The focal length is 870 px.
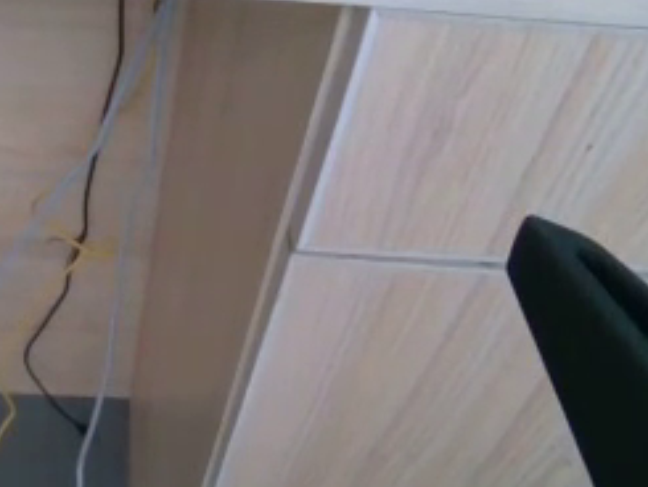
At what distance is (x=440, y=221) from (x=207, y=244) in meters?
0.250

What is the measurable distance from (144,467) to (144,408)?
2.78 inches

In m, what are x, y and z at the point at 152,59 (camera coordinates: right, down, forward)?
(-0.171, -0.182, 0.861)

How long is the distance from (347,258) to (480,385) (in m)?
0.148

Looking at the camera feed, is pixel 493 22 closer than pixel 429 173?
Yes

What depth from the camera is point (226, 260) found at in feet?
1.926

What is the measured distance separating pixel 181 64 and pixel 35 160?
0.224m

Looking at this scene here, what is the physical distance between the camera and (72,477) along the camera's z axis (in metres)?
1.148

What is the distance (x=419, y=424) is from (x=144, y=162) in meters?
0.497

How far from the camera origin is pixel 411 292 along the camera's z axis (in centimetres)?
49.4

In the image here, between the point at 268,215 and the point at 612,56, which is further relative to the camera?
the point at 268,215

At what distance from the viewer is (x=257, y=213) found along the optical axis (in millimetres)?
503

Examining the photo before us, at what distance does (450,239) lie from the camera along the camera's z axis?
0.467 metres

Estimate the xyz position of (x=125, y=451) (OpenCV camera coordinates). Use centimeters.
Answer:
(-27.7, 29.2, 119.5)

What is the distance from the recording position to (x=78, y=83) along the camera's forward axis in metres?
0.873

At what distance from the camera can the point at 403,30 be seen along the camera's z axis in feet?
1.194

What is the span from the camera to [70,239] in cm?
102.4

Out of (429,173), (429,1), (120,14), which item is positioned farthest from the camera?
(120,14)

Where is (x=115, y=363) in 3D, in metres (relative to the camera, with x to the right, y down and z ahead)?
(-0.292, 0.169, 1.197)

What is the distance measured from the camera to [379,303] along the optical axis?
0.496 meters

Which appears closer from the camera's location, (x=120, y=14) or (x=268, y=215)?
(x=268, y=215)

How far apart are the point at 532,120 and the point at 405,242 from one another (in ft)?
0.288

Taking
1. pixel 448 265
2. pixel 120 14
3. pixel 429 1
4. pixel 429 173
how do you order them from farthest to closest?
pixel 120 14, pixel 448 265, pixel 429 173, pixel 429 1
